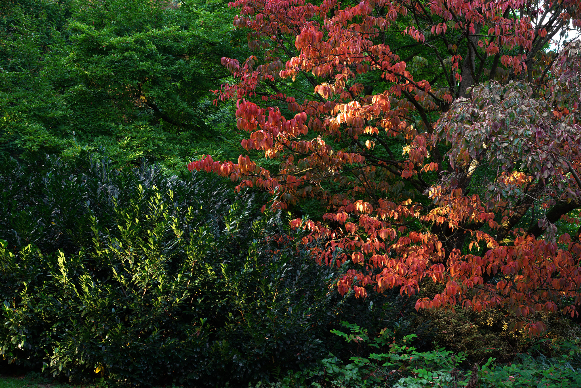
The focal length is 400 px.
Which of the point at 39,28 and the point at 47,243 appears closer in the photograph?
the point at 47,243

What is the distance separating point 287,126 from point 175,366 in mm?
3607

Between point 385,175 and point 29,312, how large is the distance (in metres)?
6.23

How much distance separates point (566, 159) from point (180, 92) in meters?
8.53

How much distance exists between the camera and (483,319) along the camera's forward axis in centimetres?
756

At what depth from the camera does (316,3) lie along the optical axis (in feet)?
36.1

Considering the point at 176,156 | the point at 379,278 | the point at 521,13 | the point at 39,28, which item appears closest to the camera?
the point at 379,278

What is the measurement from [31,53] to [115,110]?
4308mm

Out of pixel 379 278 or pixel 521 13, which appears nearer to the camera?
pixel 379 278

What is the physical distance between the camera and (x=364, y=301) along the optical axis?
22.2 ft

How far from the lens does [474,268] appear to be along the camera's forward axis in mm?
5859

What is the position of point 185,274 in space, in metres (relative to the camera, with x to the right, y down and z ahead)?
(-1.33, 1.02, 5.09)

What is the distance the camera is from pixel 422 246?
252 inches

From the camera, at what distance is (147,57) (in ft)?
31.9

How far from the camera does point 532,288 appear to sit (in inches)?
243

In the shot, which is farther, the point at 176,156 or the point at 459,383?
the point at 176,156

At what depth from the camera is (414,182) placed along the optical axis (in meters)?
8.05

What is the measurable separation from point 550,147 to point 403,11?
13.0 feet

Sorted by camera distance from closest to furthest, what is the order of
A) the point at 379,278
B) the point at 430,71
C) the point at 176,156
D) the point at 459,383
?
the point at 459,383, the point at 379,278, the point at 176,156, the point at 430,71

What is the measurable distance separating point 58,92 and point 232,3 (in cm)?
507

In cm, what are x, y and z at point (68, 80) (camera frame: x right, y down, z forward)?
(-552, -283, 1004)

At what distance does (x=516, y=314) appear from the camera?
238 inches

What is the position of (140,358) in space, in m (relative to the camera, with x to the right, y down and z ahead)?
(-1.87, 2.05, 5.02)
